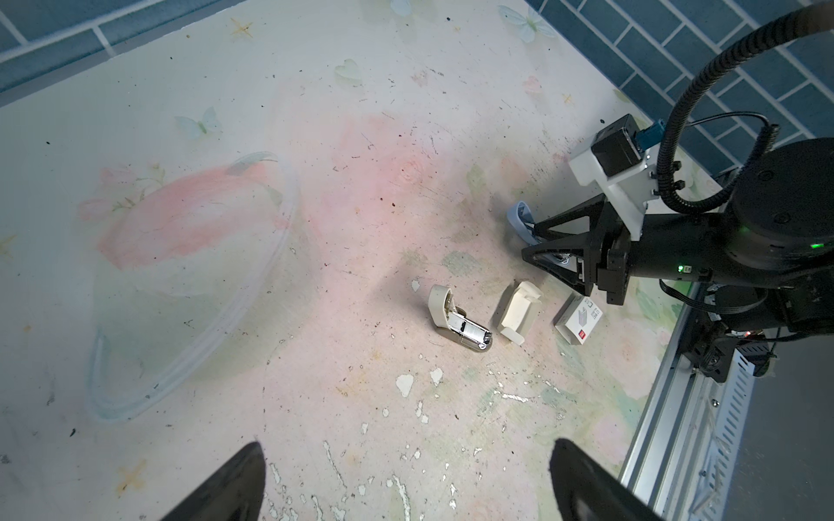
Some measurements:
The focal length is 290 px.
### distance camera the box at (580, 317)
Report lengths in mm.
Roughly 354 millimeters.

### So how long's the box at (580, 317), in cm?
Roughly 5.7 centimeters.

